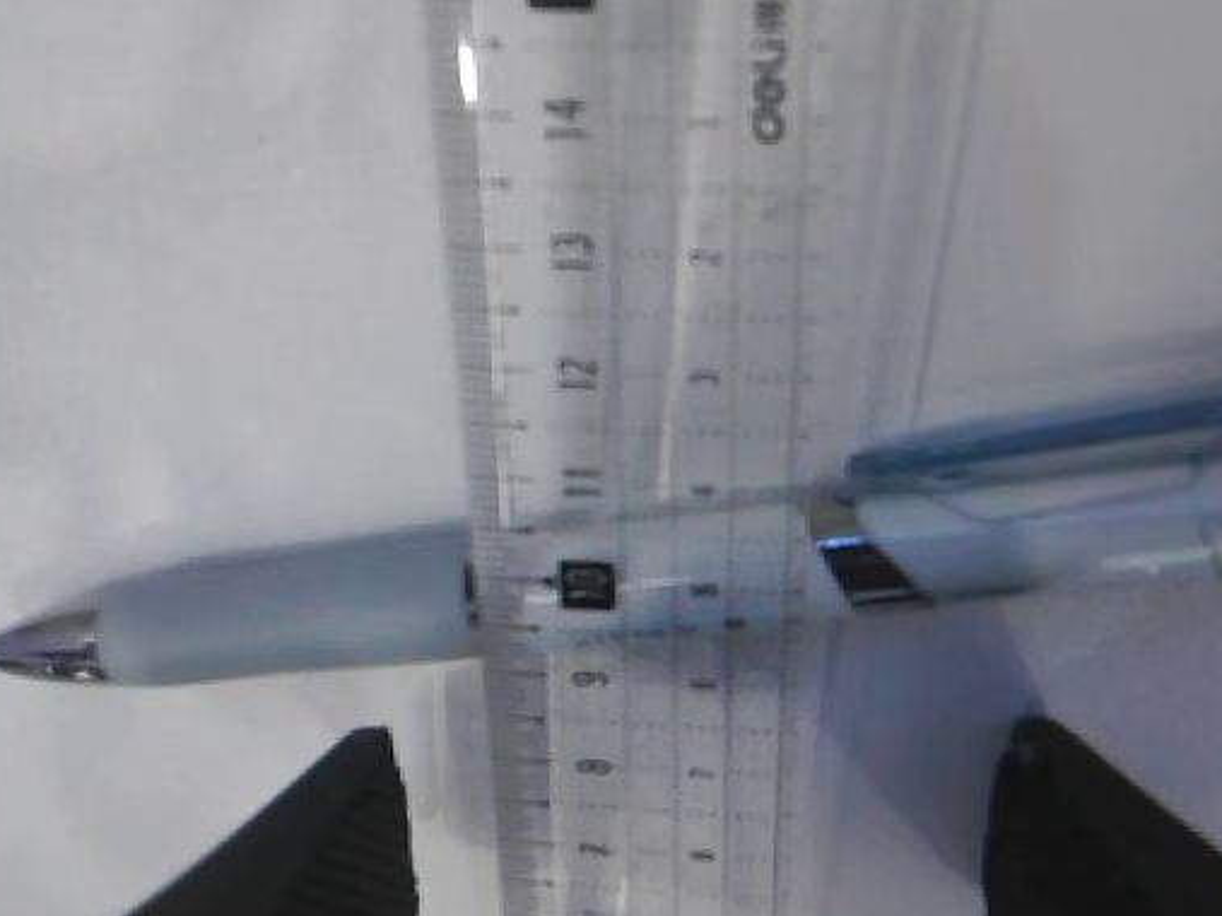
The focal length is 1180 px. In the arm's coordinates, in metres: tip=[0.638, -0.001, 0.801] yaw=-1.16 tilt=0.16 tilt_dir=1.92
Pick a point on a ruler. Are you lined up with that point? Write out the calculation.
Ruler: pixel (649, 203)
Spot straight below the gripper: (694, 756)
Offset right in the image ≈ -0.004 m
Offset up in the image ≈ 0.055 m
Image right, in the arm's axes = (cos(yaw), sin(yaw)) = (cos(-1.16), sin(-1.16)) = (0.399, -0.917)
Image up, in the arm's axes = (-sin(yaw), cos(yaw)) = (0.917, 0.399)
Move = offset right × image right + offset up × image up = -0.004 × (0.399, -0.917) + 0.055 × (0.917, 0.399) = (0.049, 0.026) m
Goal = tip + move = (0.638, -0.001) + (0.049, 0.026) = (0.687, 0.025) m
Distance to move = √(0.049² + 0.026²) = 0.055 m
Lined up (within 0.02 m)? 0.055 ≥ 0.02, so no
